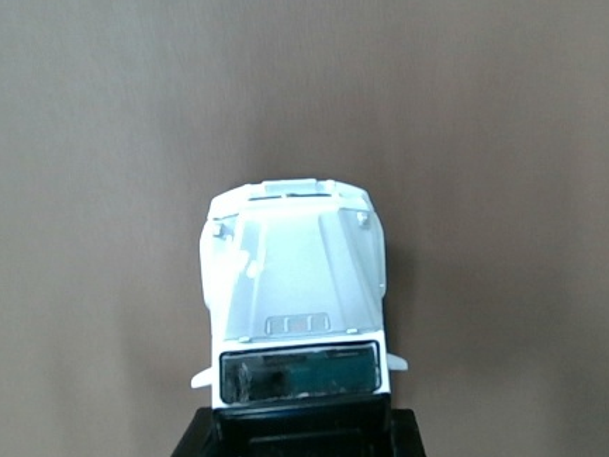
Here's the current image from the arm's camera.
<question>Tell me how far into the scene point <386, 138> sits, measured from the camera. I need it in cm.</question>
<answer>16.8 cm</answer>
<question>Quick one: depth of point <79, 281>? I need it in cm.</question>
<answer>17.1 cm</answer>
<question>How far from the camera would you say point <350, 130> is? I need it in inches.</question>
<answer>6.6 in</answer>
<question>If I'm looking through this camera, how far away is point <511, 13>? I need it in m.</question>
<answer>0.164 m</answer>
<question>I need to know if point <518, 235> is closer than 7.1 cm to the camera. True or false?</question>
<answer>False</answer>
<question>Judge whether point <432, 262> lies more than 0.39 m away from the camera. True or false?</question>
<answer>False</answer>
